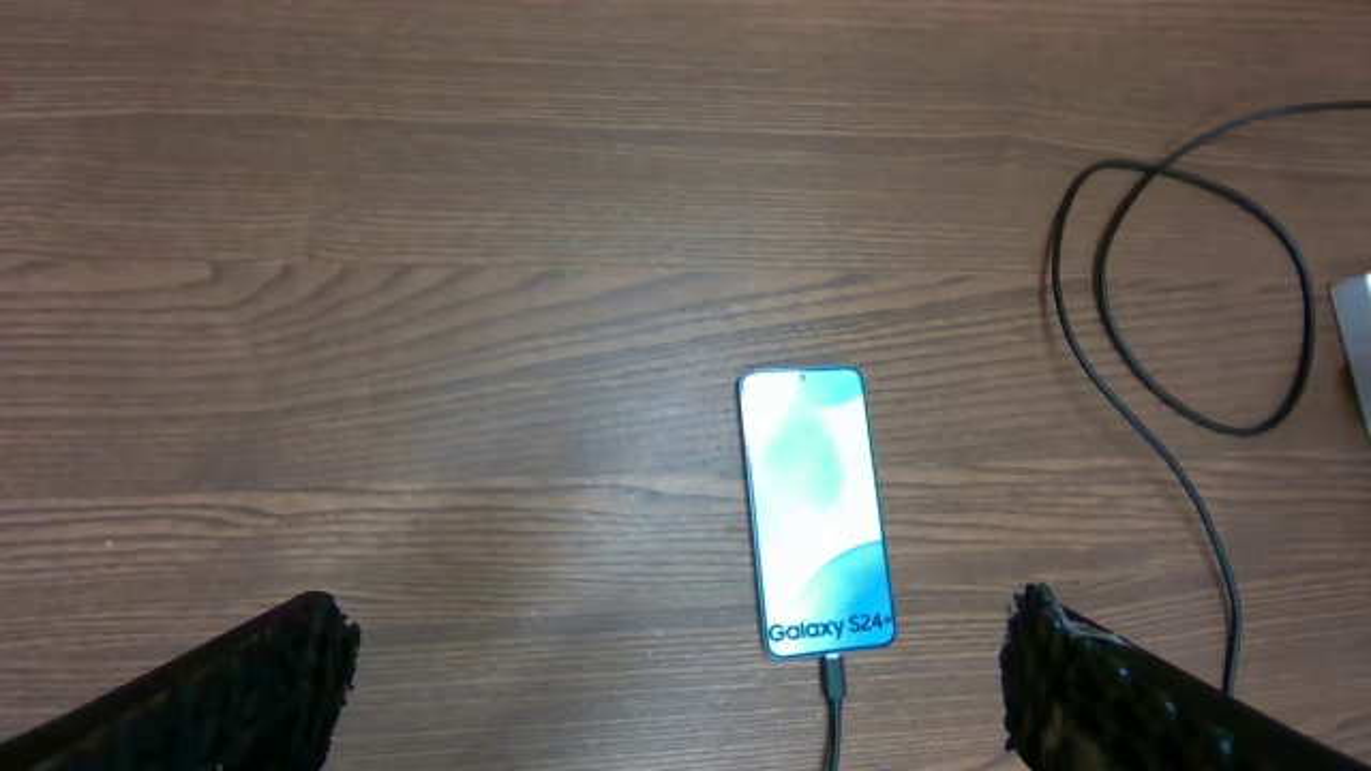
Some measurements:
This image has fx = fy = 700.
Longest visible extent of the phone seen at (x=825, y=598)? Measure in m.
about 0.157 m
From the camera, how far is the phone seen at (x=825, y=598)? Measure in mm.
about 380 mm
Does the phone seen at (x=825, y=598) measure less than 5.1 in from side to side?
yes
